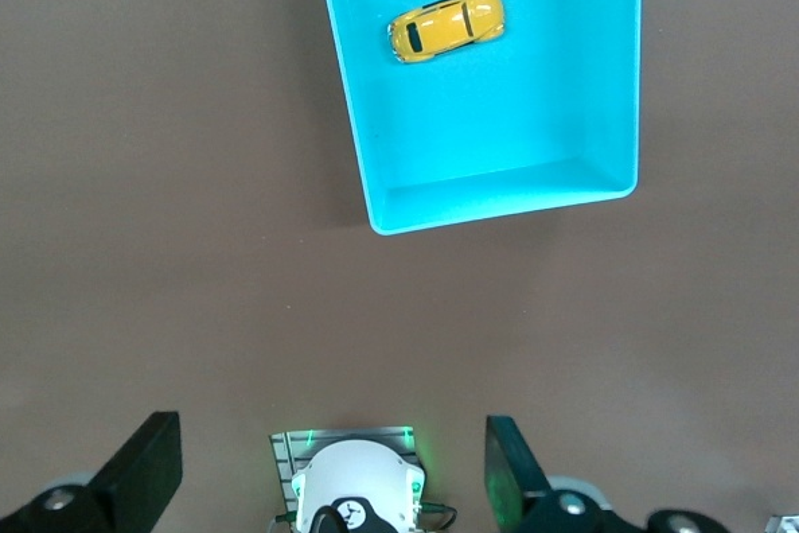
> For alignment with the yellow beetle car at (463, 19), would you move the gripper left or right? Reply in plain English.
Right, I think.
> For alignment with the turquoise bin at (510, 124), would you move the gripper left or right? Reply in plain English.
Right, I think.
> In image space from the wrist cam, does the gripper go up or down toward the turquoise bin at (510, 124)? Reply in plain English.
Up, in its own frame.
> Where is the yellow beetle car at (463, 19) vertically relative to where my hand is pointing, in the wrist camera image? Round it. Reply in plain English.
Jog 9 in up.
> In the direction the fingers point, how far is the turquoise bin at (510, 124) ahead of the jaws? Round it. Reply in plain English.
Estimated 15 in.
